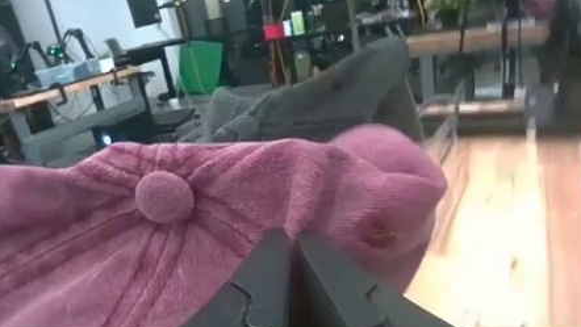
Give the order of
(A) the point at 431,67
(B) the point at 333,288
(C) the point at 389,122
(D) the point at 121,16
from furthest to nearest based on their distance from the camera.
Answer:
(D) the point at 121,16 → (A) the point at 431,67 → (C) the point at 389,122 → (B) the point at 333,288

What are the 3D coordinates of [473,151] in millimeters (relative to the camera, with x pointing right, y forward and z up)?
(250, 606, 16)

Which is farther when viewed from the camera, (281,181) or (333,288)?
(281,181)

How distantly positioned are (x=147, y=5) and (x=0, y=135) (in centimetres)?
189.5

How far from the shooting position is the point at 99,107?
3722 millimetres

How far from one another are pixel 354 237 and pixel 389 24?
15.872 ft

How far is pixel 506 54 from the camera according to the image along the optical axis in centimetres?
176.6

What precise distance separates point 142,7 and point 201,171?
14.952 feet

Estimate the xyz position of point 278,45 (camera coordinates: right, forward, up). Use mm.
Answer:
(-158, 5017, 1377)

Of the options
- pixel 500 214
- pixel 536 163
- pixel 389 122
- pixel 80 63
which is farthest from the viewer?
pixel 80 63

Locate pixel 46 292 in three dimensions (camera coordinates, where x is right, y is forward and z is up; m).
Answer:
(-0.072, 0.118, -0.038)

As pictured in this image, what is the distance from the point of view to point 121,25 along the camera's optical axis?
14.306 ft

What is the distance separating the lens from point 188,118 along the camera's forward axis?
4.468 meters

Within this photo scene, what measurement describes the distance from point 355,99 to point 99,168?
231 millimetres

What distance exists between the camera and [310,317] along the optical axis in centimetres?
8.6

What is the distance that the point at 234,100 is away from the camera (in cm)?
37.1

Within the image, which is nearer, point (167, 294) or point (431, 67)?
point (167, 294)

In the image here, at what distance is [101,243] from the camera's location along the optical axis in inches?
4.81

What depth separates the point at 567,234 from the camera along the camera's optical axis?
1.273 feet

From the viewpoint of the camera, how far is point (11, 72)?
3.238 metres

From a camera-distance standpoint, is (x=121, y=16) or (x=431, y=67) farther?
(x=121, y=16)

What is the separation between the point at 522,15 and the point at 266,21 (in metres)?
3.589

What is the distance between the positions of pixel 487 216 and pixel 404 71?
0.611 feet
